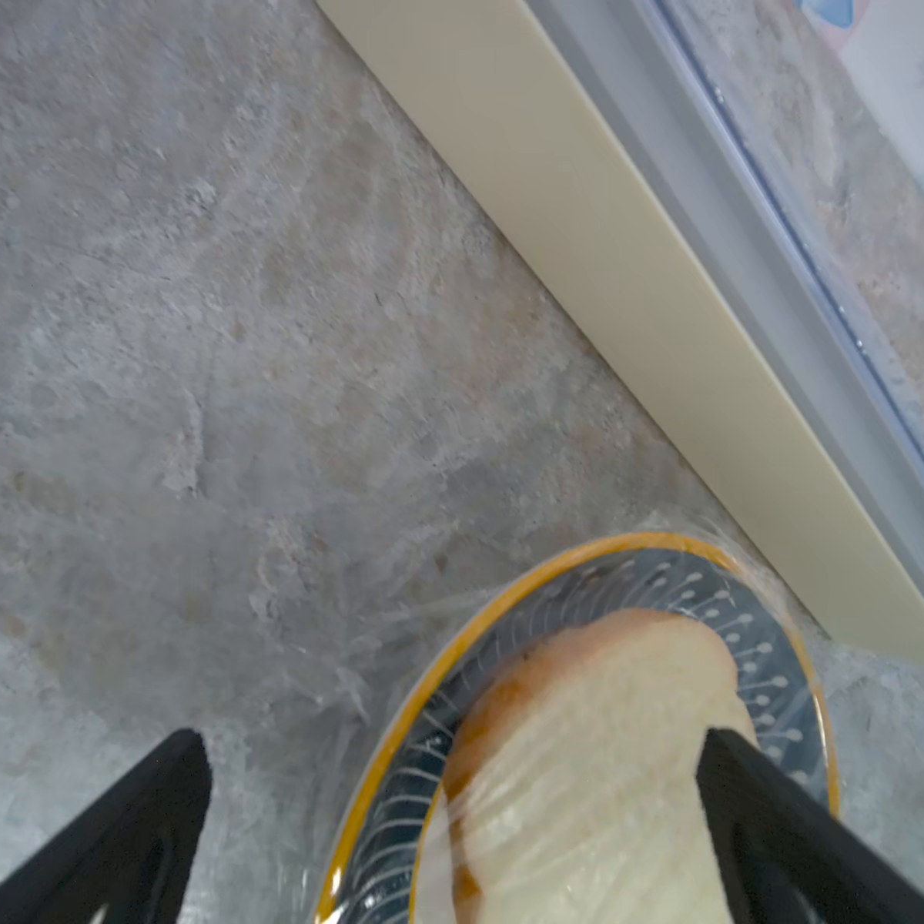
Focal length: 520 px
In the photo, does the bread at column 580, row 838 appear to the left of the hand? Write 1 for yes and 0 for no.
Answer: 0
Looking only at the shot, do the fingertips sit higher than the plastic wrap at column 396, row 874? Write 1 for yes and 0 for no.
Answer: 1
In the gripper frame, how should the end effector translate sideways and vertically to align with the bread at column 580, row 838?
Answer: Right: 0.031 metres, down: 0.063 metres
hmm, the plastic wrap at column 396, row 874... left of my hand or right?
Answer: Left
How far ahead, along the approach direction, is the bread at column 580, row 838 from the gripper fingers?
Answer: About 0.022 metres
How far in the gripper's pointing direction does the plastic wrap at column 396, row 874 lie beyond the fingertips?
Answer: About 0.010 metres
